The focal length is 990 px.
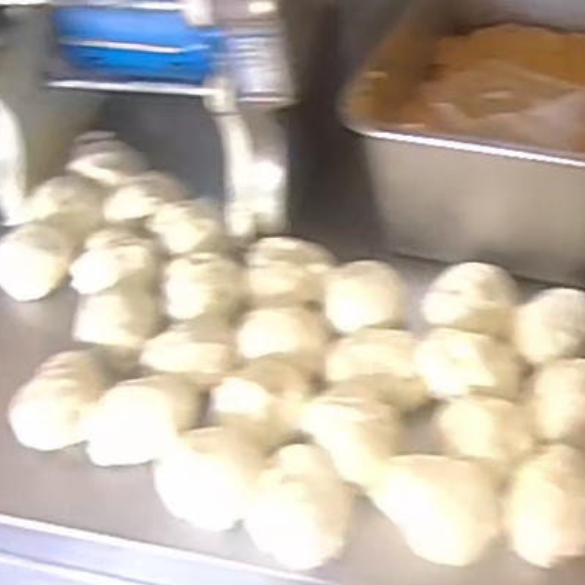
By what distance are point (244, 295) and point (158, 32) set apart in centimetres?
25.3

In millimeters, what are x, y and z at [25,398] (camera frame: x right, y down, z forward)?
(-194, 77, 730)

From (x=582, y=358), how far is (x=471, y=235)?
148 mm

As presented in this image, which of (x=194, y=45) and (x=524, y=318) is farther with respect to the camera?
(x=194, y=45)

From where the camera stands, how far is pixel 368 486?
66.7 cm

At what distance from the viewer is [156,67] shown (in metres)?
0.909

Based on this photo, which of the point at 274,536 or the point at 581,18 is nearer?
the point at 274,536

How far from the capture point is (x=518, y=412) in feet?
2.244

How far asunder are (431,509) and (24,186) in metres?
0.475

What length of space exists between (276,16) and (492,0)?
0.368 metres

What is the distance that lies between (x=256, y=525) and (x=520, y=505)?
0.172 meters

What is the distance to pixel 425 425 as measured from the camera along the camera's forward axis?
2.338 feet

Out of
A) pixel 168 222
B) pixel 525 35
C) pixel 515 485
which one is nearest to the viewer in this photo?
pixel 515 485

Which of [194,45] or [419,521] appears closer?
[419,521]

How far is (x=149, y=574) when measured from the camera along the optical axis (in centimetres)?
89.3

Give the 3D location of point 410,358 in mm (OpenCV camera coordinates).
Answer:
(86, 47, 726)

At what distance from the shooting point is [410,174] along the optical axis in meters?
0.815

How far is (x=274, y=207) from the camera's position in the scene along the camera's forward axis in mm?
831

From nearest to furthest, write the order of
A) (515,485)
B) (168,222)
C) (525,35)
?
(515,485) → (168,222) → (525,35)

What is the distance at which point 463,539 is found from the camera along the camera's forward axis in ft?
2.125

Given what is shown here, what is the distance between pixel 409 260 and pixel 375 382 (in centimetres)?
15.0

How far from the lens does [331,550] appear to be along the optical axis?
659mm

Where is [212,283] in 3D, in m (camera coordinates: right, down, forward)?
(-0.065, -0.008, 0.805)
